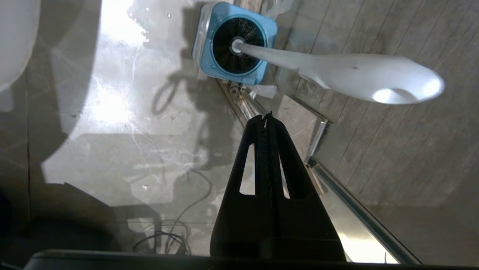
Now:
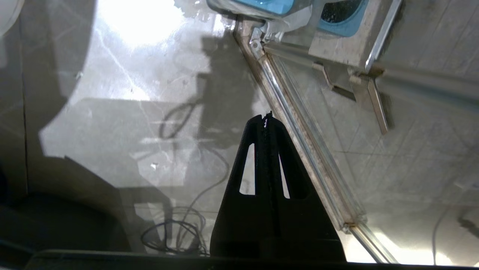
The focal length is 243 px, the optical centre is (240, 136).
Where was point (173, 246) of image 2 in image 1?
[162, 252]
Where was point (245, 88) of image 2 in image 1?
[225, 121]
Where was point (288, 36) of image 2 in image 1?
[259, 99]
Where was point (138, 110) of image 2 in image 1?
[131, 142]
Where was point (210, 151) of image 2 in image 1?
[195, 172]
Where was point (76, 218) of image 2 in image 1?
[78, 238]
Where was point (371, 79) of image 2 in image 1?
[310, 165]
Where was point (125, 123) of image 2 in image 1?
[120, 153]
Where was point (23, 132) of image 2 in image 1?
[27, 164]
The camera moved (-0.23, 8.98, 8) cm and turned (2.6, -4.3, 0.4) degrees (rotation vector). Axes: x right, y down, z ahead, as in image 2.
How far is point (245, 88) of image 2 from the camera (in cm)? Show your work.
Same point in image 1: (225, 121)
Lens distortion: small
Without the rotation = (225, 121) rotated by (-2.6, 4.3, -0.4) degrees = (243, 132)
Parallax in y = 132 - 88 = 44 px
Pixels from centre = 132 - 136 = -4 px
Depth = (focal length · move down - pixels from centre · move ahead) / parallax = (243 · 8.98 - (-4) · 8) / 44 = (2182.14 - (-32)) / 44 = 2214.14 / 44 = 50.3 cm
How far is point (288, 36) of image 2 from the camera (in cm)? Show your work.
Same point in image 1: (259, 99)
Lens distortion: small
Without the rotation = (259, 99) rotated by (-2.6, 4.3, -0.4) degrees = (277, 110)
Parallax in y = 110 - 36 = 74 px
Pixels from centre = 110 - 136 = -26 px
Depth = (focal length · move down - pixels from centre · move ahead) / parallax = (243 · 8.98 - (-26) · 8) / 74 = (2182.14 - (-208)) / 74 = 2390.14 / 74 = 32.3 cm
